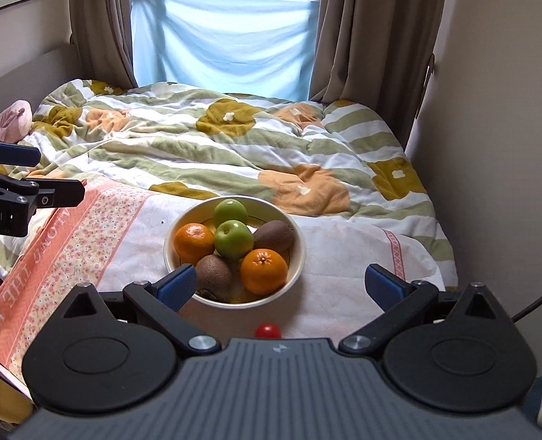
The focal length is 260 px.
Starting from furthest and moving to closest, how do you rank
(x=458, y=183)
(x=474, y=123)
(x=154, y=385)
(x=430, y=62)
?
(x=430, y=62) → (x=458, y=183) → (x=474, y=123) → (x=154, y=385)

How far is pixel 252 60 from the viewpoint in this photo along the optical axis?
1.325 meters

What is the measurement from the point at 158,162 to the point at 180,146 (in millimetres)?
98

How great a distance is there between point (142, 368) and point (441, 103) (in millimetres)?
1366

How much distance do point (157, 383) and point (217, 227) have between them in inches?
13.84

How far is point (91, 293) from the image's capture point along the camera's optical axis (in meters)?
0.074

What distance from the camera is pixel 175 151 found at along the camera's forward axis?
864 mm

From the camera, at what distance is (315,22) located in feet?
3.678

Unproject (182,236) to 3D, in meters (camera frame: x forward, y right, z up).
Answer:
(0.344, -0.121, -0.023)

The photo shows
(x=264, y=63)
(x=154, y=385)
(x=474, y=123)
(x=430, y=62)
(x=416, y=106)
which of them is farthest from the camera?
(x=264, y=63)

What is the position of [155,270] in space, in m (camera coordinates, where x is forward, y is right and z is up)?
(0.356, -0.170, -0.075)

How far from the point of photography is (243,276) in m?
0.326

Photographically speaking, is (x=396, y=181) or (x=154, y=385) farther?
(x=396, y=181)

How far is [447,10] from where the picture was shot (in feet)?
2.459

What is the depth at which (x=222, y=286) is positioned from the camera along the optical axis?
31.0 centimetres

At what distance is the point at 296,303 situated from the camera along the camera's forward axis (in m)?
0.345

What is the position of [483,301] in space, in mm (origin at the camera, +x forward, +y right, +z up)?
(65, 72, -30)

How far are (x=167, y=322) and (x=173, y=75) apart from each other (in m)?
1.734

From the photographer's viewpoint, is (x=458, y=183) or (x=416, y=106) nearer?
(x=458, y=183)

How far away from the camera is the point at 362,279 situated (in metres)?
0.381

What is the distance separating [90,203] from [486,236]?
1120mm

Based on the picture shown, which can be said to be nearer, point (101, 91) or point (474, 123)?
point (474, 123)

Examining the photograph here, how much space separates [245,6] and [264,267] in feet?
4.777
